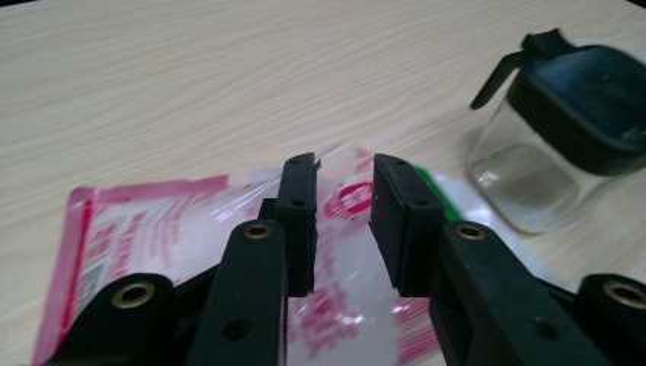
Input: Between pixel (122, 229) and the table seen at (191, 77), what's the distance? Answer in centimeters. A rough figure will do.
Output: 18 cm.
Input: How far is pixel (409, 86) away from pixel (52, 63)? Answer in centimeters. A rough figure will do.
Output: 33 cm.
Input: Give me the depth of the table seen at (191, 77). Answer in centimeters. A rough figure will do.
Output: 30 cm.
Input: Could you figure out which of pixel (122, 229) and pixel (52, 63) is farther away?
Output: Pixel (52, 63).
Input: Checking: how far is pixel (409, 86) from my camera right now? Answer in centimeters. A rough figure will do.
Output: 30 cm.
